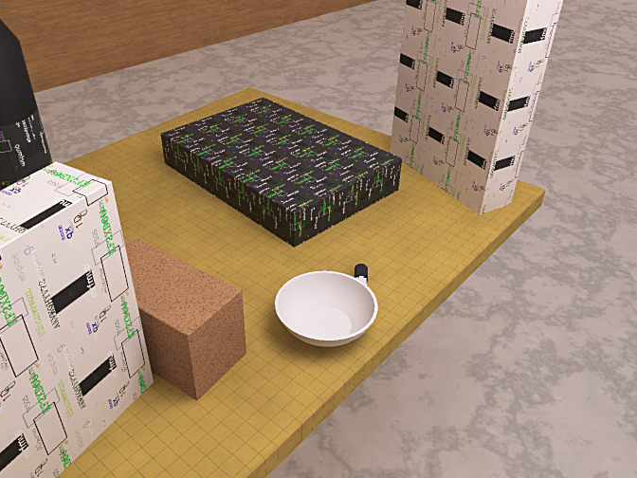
Depth ordering question: the box at (282, 168) in front of the bowl at (326, 307) relative to the camera? Answer: nope
depth of the surface at (373, 133)
Reply in plain English. Answer: In this image, the depth of the surface at (373, 133) is roughly 99.0 cm.
From the camera, how far is the surface at (399, 436)? Reply in plain English. Answer: From the viewpoint of this photo, the surface at (399, 436) is 121.4 cm away.
Does the surface at (83, 368) fall at a range of less than 20 cm from the camera? Answer: nope
Which has the lower depth value, the surface at (53, 118) or the surface at (527, 53)? Reply in plain English. Answer: Measured from the camera, the closer of the surface at (53, 118) and the surface at (527, 53) is the surface at (527, 53).
